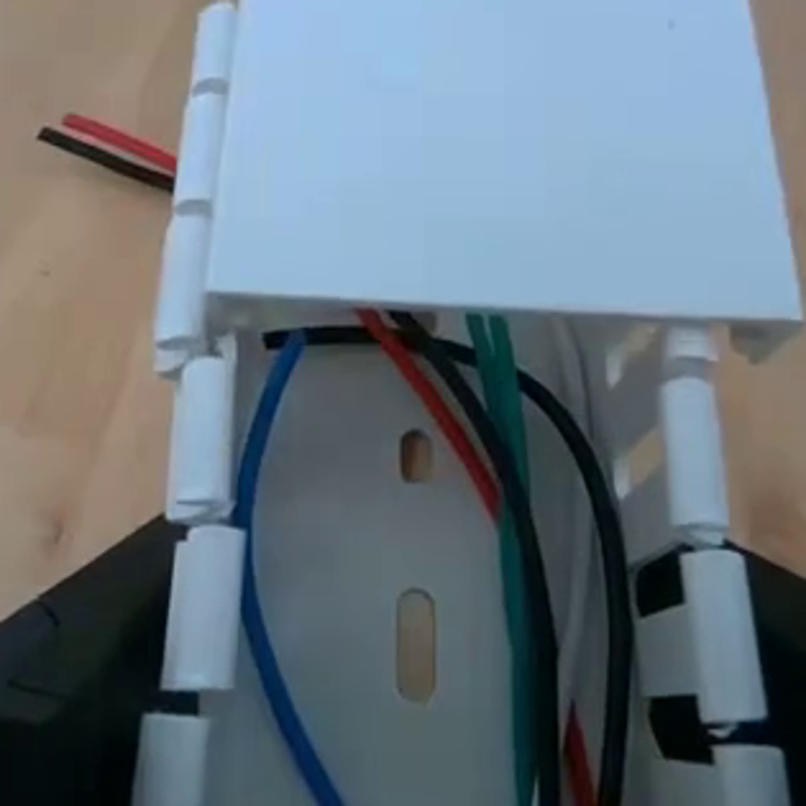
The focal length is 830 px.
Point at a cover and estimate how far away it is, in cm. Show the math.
Pixel: (495, 111)
Opposite edges: (230, 102), (769, 128)
Size in the image = √((769 − 230)² + (128 − 102)²) = 540 px
True size ≈ 5.4 cm
Depth = focal length × true size / size in the image = 830 × 5.4 / 540 = 8.3 cm
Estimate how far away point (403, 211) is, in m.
0.079
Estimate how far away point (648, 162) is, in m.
0.082
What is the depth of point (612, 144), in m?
0.082
